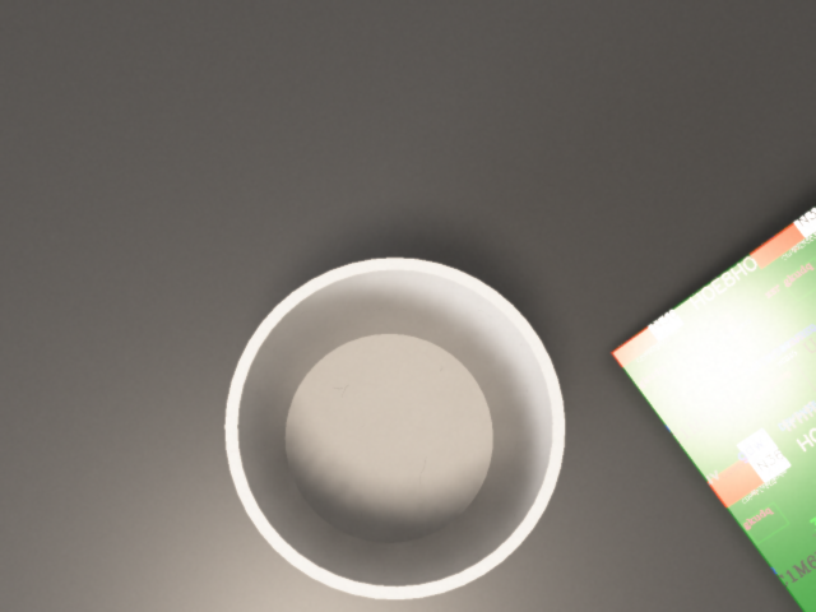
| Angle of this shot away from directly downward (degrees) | 9 deg |
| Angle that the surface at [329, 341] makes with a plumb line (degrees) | 8 deg |
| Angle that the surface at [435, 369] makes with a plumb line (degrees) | 90 deg |
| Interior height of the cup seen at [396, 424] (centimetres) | 7.8 cm |
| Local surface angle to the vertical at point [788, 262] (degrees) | 71 deg |
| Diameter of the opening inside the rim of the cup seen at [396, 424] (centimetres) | 7.5 cm |
